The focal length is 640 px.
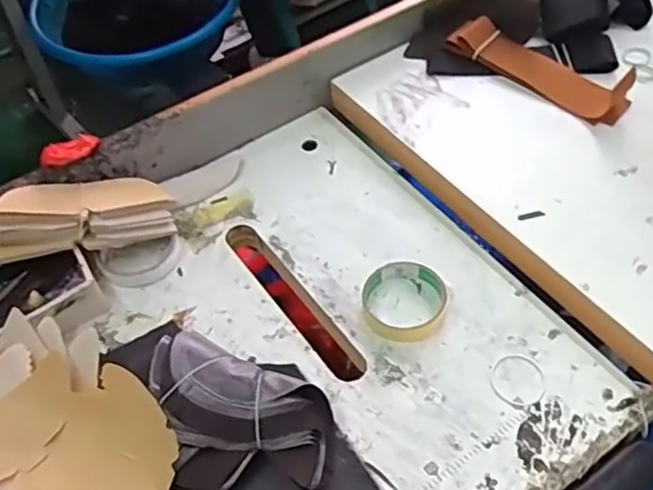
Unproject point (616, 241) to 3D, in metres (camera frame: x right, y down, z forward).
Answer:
(0.291, -0.003, 0.632)

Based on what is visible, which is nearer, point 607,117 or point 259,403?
point 259,403

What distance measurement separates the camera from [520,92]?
78.9 cm

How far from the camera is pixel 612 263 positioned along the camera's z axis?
0.615 metres

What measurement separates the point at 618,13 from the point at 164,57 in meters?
1.420

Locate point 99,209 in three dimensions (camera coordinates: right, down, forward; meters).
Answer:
(-0.226, -0.032, 0.665)

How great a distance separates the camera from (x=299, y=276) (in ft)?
2.219

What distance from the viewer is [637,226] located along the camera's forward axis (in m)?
0.640

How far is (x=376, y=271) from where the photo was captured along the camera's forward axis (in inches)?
25.80

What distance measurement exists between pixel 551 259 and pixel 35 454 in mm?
500

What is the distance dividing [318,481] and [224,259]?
0.278 m

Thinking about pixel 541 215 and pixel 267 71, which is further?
pixel 267 71

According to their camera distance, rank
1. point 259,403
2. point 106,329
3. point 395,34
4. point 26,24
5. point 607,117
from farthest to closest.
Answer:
point 26,24
point 395,34
point 607,117
point 106,329
point 259,403

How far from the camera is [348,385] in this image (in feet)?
1.918

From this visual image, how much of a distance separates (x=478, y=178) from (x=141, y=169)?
0.377 metres

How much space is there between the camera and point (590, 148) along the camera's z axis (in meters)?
0.719

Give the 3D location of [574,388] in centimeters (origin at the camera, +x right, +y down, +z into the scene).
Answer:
(22.6, 13.1, 56.2)

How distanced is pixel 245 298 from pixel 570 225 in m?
0.341

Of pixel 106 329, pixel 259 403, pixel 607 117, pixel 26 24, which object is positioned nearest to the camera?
pixel 259 403

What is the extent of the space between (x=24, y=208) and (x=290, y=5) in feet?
5.607

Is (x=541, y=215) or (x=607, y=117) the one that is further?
(x=607, y=117)

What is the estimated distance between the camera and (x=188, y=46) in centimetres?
193.0

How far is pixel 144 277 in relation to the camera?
69.0 centimetres
